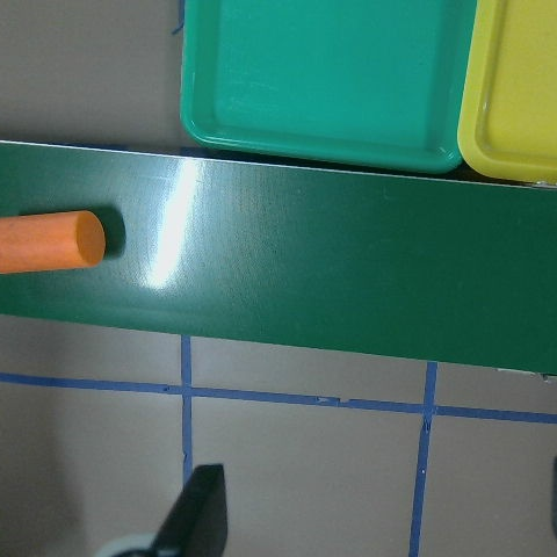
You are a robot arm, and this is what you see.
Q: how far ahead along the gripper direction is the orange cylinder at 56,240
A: 271 mm
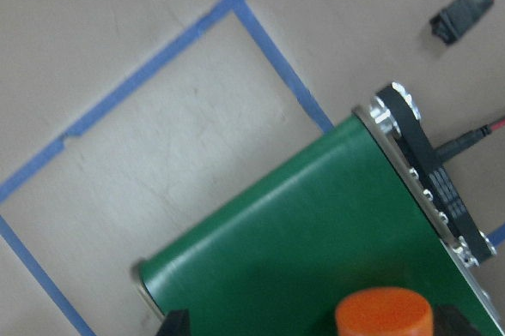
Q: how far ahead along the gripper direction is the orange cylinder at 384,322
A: 27 mm
